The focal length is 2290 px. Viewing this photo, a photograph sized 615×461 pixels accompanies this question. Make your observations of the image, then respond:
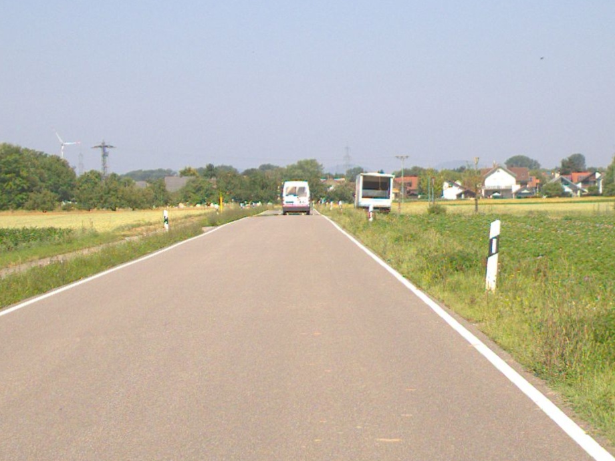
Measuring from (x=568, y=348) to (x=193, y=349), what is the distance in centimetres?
413

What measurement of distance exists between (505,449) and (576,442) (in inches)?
23.5

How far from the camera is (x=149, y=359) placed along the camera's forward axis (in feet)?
65.3

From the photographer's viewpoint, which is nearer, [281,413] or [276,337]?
[281,413]

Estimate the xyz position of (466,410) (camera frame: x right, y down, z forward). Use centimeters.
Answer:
(106, 119, 1519)

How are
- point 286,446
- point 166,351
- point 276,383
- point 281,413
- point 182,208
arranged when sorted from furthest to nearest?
point 182,208 > point 166,351 > point 276,383 > point 281,413 > point 286,446

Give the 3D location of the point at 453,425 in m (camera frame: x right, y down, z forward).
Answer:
(0.91, 1.21, 14.25)

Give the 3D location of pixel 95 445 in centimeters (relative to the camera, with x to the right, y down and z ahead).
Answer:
(-124, 126, 1348)

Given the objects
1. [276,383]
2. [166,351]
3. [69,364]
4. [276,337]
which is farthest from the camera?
[276,337]

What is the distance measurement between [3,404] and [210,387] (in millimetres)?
1546

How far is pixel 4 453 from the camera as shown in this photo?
13140mm

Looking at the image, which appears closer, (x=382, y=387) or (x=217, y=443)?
(x=217, y=443)

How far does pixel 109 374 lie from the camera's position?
1852 cm

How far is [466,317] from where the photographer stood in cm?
2579

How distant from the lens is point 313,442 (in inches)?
525

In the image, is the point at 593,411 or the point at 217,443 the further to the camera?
the point at 593,411

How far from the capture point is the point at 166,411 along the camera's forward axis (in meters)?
15.1

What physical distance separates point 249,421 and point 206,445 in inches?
52.4

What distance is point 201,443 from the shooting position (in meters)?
13.3

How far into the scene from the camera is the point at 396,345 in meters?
21.2

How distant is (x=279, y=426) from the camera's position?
46.5 feet

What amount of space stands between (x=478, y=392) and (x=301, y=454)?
12.9 feet

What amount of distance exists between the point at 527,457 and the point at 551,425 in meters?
1.62
